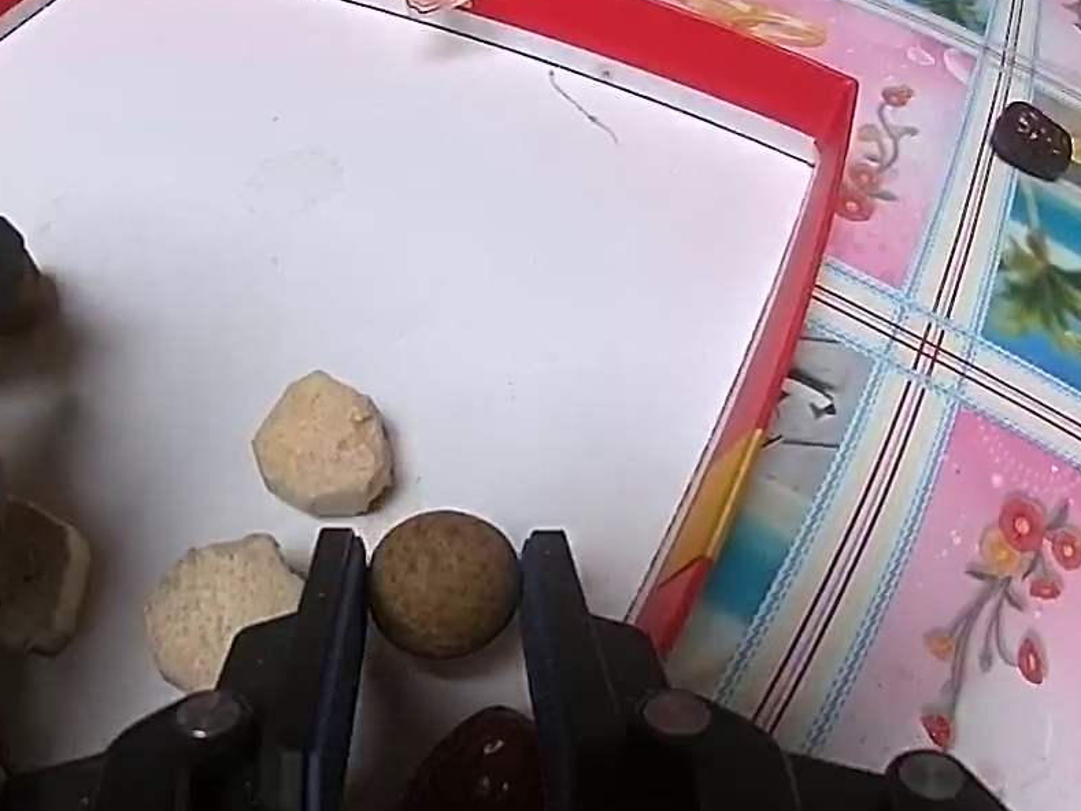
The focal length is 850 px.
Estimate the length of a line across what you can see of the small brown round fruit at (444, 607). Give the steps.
Physical size ≈ 2.2 cm
Endpoints: (444, 510), (444, 663)
Apparent size = 663 - 510 = 153 px
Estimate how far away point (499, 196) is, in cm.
19.5
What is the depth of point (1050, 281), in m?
0.179
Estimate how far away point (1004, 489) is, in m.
0.146
